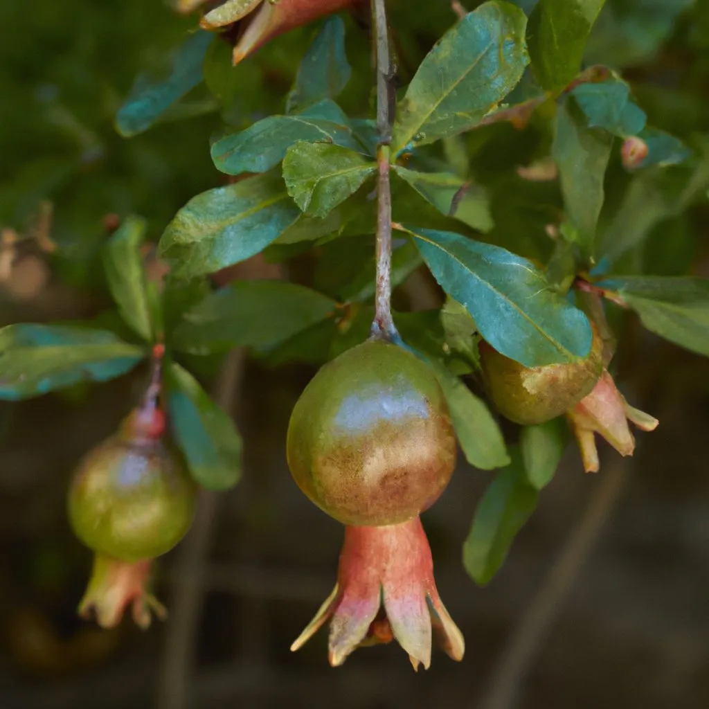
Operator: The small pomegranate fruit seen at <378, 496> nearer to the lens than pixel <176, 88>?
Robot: Yes
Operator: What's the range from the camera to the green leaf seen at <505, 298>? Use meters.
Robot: Roughly 0.241 meters.
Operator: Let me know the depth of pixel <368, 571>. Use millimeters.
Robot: Looks like 256 millimeters.
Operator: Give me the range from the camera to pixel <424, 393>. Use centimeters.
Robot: About 23.8 centimeters from the camera.
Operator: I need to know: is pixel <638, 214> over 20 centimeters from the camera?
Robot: Yes
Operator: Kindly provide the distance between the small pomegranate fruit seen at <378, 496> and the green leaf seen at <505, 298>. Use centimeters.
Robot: Just about 4.7 centimeters.
